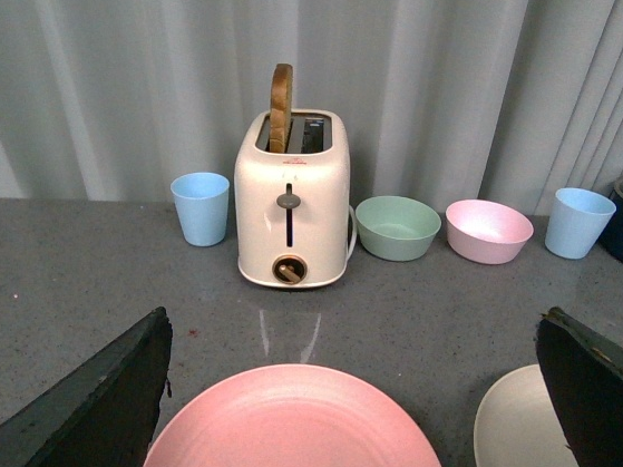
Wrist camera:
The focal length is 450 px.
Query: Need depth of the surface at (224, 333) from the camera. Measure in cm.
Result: 48.6 centimeters
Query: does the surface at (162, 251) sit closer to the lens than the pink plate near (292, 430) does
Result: nope
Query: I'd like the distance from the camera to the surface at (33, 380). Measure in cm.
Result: 42.4 centimeters
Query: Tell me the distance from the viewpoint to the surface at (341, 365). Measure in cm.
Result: 45.6 centimeters
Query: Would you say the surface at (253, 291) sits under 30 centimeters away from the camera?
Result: nope
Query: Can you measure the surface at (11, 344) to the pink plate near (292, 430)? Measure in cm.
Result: 31.1 centimeters
